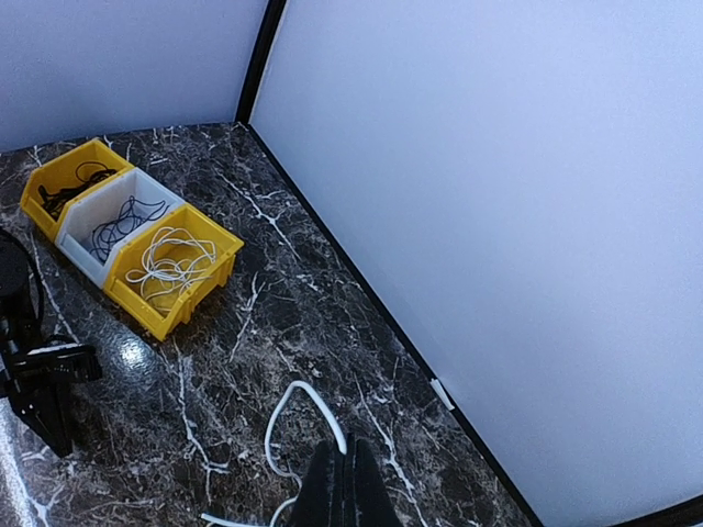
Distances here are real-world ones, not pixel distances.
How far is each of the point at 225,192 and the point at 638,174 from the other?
2.229 feet

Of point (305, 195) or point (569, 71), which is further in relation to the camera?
point (305, 195)

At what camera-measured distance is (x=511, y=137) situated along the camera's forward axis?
0.440 m

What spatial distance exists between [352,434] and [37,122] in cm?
87.0

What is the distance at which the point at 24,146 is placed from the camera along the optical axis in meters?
0.606

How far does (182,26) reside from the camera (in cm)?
65.5

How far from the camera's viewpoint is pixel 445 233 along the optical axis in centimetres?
55.9

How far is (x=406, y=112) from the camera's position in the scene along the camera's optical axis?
55.9 centimetres

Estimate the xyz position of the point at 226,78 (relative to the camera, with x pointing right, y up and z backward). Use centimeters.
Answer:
(-28.4, 46.2, -83.1)

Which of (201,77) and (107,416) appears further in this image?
(201,77)

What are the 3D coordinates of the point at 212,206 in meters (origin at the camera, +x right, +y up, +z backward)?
(-0.239, 0.107, -0.670)

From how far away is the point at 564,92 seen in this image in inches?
14.43

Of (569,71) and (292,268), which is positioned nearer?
(569,71)

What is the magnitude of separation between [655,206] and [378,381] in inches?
17.94

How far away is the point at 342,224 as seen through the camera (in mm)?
740

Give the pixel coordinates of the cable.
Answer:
(310,390)

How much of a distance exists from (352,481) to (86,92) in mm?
887

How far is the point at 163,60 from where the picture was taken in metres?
0.692
